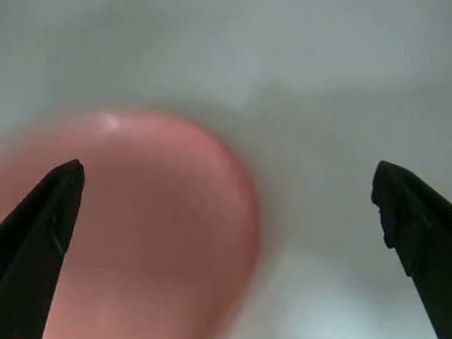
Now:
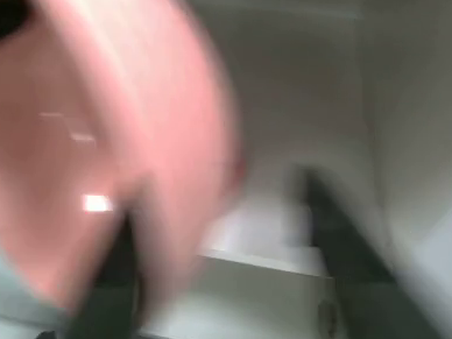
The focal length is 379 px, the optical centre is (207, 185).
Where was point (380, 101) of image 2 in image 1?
out of view
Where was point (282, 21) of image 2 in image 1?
out of view
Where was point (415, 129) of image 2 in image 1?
out of view
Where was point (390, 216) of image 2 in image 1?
out of view
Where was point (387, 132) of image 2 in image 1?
out of view
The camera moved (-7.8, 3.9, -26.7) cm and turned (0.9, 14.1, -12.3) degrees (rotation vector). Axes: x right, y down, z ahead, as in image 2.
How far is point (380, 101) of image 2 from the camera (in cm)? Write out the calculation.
Same point in image 1: out of view, so can't triangulate
Estimated depth ≈ 41.4 cm
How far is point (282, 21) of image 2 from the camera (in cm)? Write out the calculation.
Same point in image 1: out of view, so can't triangulate
Estimated depth ≈ 57.9 cm
